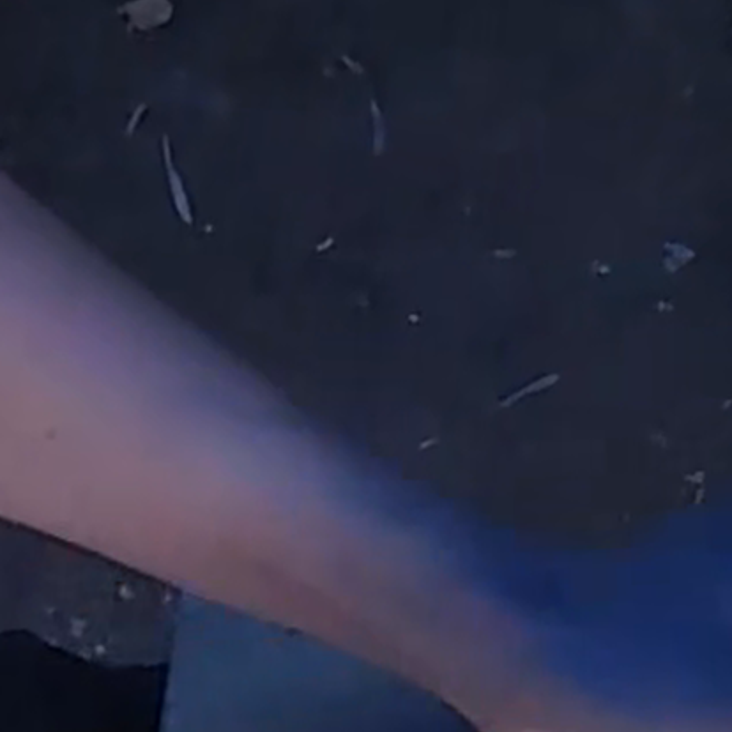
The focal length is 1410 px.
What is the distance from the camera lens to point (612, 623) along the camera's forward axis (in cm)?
29.7

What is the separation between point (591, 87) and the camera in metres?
1.586

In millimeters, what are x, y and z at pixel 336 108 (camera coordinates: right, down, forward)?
(-35, -299, 1629)

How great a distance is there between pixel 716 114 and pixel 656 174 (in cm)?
11.1

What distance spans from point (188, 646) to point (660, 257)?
0.971m

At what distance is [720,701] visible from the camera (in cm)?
28.8

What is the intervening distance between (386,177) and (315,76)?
0.170 meters

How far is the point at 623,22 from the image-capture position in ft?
5.334

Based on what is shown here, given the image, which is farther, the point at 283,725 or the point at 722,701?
the point at 283,725

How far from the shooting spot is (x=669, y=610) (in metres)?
0.296

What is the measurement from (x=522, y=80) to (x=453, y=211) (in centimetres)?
19.1

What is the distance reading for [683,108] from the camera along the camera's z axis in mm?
1537

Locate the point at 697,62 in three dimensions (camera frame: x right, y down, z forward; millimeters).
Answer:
(382, -349, 1577)

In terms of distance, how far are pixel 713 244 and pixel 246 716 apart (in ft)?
3.261

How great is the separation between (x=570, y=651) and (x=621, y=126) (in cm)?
130.7

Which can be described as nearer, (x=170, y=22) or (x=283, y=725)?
(x=283, y=725)

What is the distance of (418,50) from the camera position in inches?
64.66

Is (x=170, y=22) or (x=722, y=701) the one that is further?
(x=170, y=22)

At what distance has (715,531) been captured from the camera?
0.307 m

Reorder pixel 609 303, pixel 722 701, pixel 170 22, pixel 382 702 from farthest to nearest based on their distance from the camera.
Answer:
pixel 170 22 > pixel 609 303 > pixel 382 702 > pixel 722 701

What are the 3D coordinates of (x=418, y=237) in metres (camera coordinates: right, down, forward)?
(0.057, -0.141, 1.544)

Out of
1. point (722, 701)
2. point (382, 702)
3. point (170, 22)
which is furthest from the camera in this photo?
point (170, 22)

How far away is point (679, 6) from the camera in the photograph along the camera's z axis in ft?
5.321
